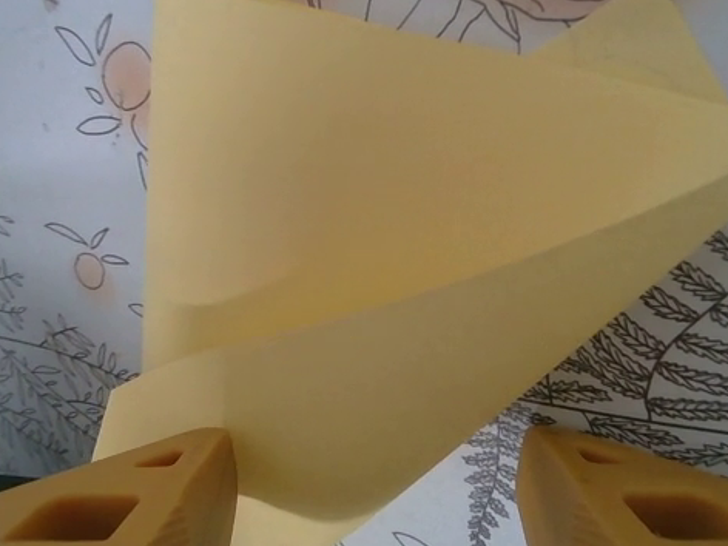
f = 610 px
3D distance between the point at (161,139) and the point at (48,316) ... 58 mm.
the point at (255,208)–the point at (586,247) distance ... 49 mm.
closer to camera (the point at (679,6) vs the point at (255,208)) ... The point at (679,6).
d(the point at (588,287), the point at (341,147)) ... 38 mm.
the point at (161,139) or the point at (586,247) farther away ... The point at (161,139).
